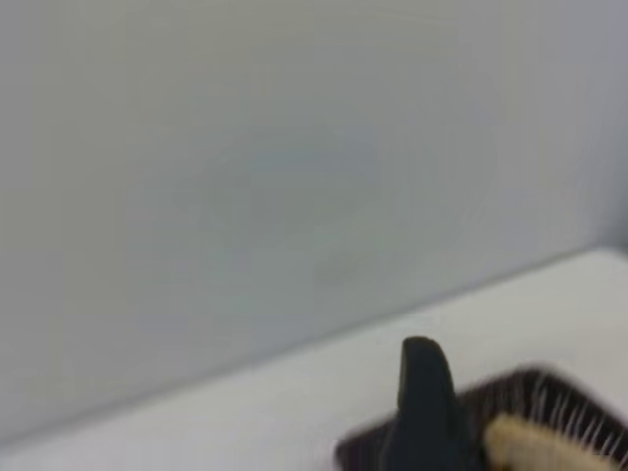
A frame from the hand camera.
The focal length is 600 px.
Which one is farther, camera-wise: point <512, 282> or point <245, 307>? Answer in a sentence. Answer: Point <512, 282>, it's more distant.
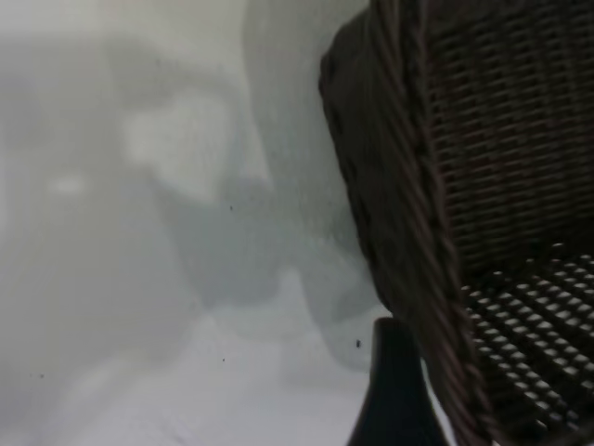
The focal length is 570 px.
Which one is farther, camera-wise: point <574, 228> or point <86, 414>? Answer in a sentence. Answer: Point <574, 228>, it's more distant.
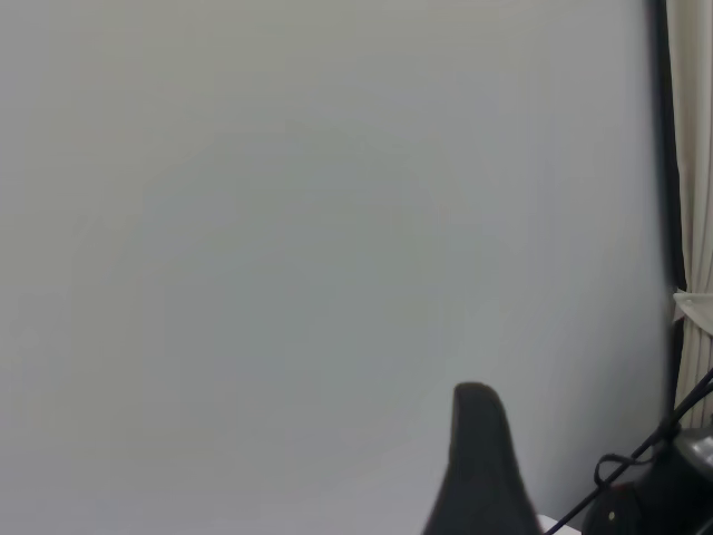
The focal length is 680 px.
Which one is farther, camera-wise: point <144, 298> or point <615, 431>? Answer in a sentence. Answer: Point <615, 431>, it's more distant.
